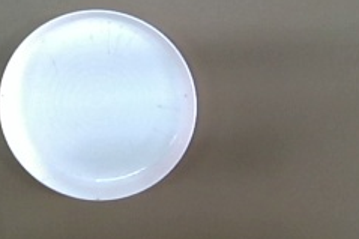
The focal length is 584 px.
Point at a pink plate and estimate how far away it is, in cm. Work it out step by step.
Pixel: (99, 105)
Edge pixels: (98, 9), (98, 200)
Span in the image = 200 - 9 = 191 px
Actual span: about 18.6 cm
Depth = focal length * actual span / span in the image = 584 * 18.6 / 191 = 56.9 cm
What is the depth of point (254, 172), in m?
0.596
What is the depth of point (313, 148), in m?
0.593
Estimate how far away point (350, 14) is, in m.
0.559
